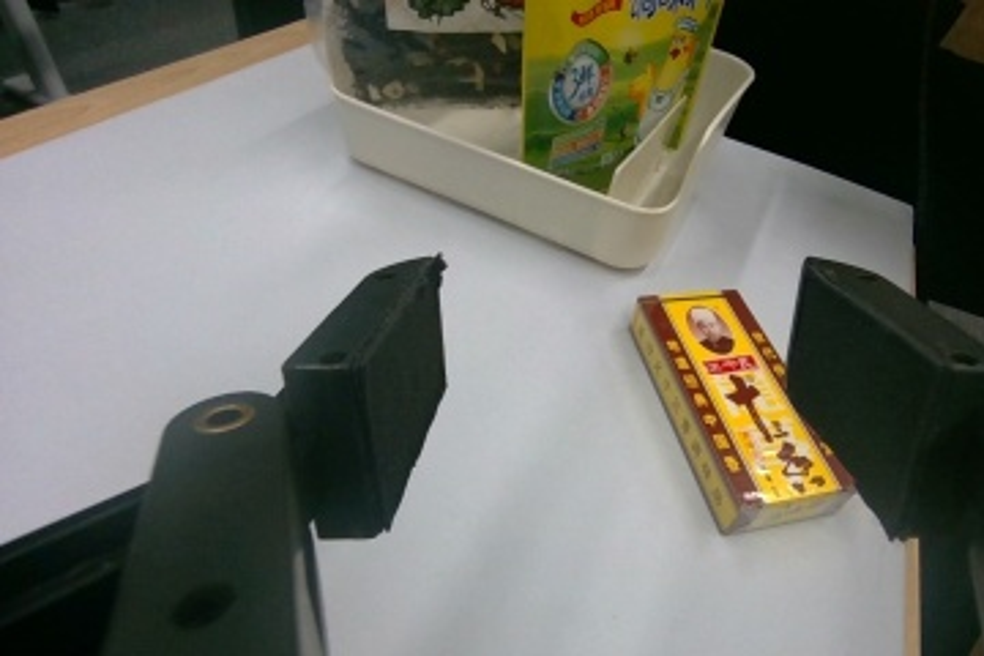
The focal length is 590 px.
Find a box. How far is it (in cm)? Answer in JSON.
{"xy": [774, 479], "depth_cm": 23.8}
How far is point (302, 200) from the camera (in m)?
0.35
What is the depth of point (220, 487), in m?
0.06
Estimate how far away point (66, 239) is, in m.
0.29
